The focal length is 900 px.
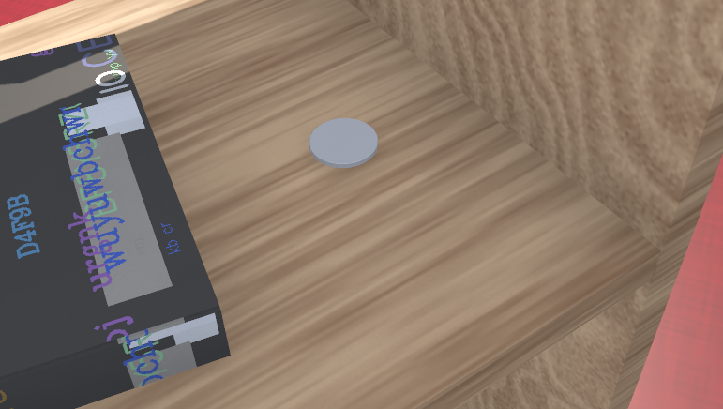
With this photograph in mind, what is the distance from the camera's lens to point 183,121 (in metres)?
0.297

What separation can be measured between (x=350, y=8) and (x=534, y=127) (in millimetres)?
99

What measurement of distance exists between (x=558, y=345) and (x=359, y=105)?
0.113 m

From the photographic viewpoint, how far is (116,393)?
0.224 m

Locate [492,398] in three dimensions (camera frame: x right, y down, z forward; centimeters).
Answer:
(5.7, 8.4, 39.0)

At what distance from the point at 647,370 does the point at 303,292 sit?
274 millimetres

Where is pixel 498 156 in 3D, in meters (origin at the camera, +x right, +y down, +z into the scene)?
(0.043, -0.015, 0.283)

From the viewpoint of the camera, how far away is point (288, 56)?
321mm

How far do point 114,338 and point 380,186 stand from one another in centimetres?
9.7

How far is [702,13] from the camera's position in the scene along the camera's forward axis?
0.677 ft

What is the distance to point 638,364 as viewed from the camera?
30.4 cm

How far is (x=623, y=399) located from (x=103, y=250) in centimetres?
19.0

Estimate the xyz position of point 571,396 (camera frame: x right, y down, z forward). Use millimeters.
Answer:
(78, 71, 332)

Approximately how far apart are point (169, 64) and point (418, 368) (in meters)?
0.153

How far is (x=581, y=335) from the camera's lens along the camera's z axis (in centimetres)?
30.8

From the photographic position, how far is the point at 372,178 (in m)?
0.277

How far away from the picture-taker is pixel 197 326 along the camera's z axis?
219 millimetres

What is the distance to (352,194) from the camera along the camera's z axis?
27.2 cm
